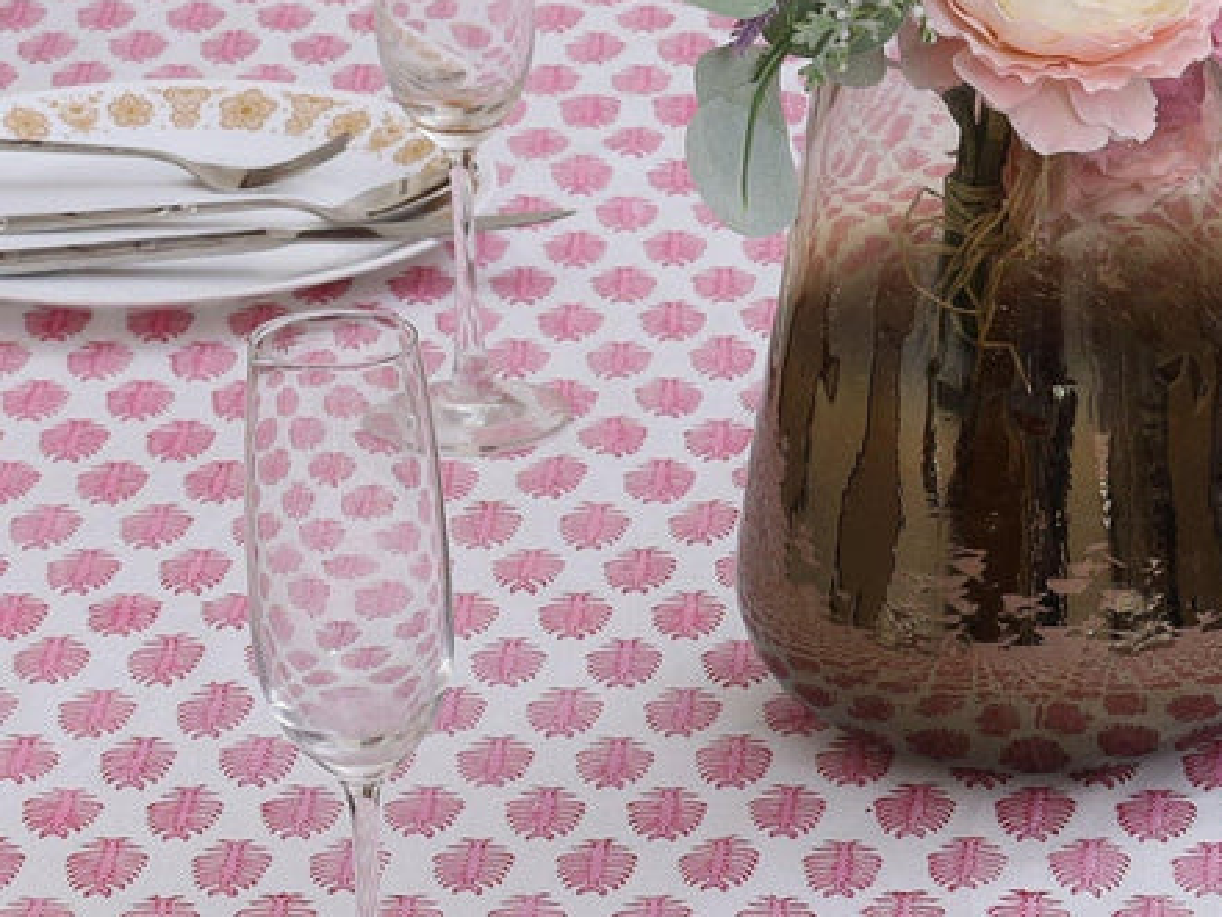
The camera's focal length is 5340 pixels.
Query: Measure the cream ranunculus flower at pixel (1070, 9) to the amber mercury glass vase at pixel (1034, 436), straight line.
Result: 0.14 meters.
Query: If I'm looking through this camera, how far away is the amber mercury glass vase at pixel (1034, 436)?
Result: 1.47 meters.
Query: What is the Euclidean distance between the spot at pixel (1206, 594) and the spot at pixel (458, 306)?
Result: 0.40 meters.
